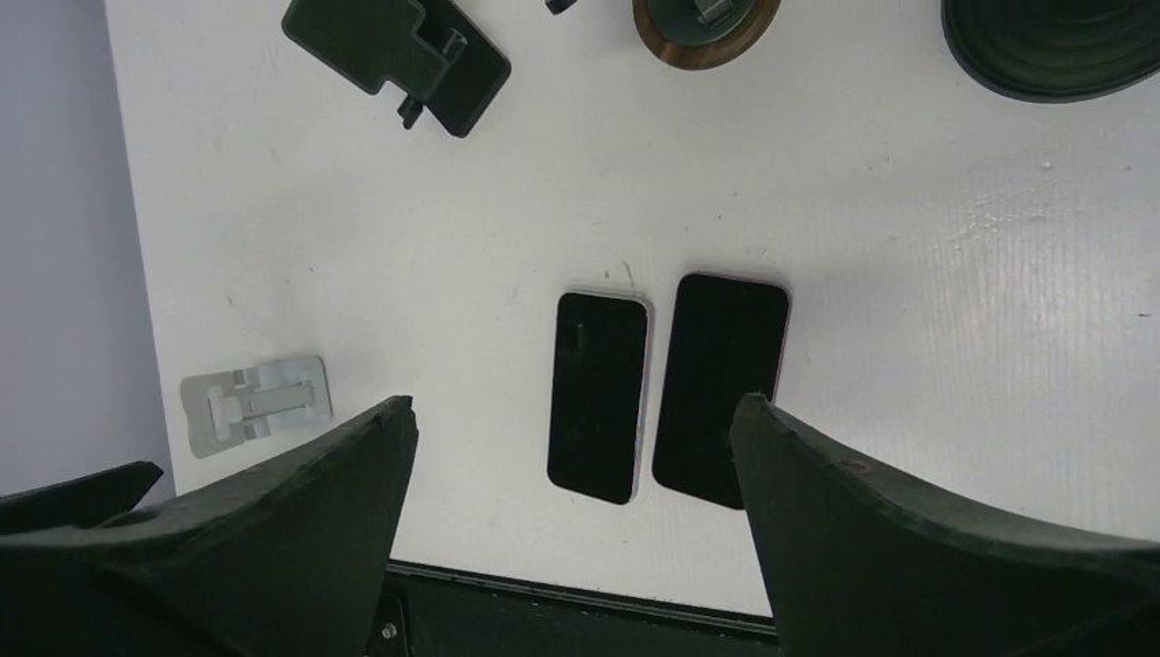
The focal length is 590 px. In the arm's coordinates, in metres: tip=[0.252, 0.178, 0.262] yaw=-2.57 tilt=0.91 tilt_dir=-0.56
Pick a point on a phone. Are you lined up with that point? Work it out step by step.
Phone: at (731, 315)
Spot straight below the gripper: (766, 333)
Gap right in the picture: about -0.022 m
Gap up in the picture: about 0.010 m
Picture right, in the arm's axes = (cos(yaw), sin(yaw)) = (cos(-2.57), sin(-2.57)) = (-0.841, -0.541)
Picture up, in the arm's axes = (-sin(yaw), cos(yaw)) = (0.541, -0.841)
Move = gap right * picture right + gap up * picture up = -0.022 * (-0.841, -0.541) + 0.010 * (0.541, -0.841) = (0.024, 0.003) m
Target = tip + move = (0.252, 0.178) + (0.024, 0.003) = (0.276, 0.181) m
Length of the move = sqrt(0.024^2 + 0.003^2) = 0.024 m
Lined up (within 0.02 m)? 0.024 >= 0.02, so no
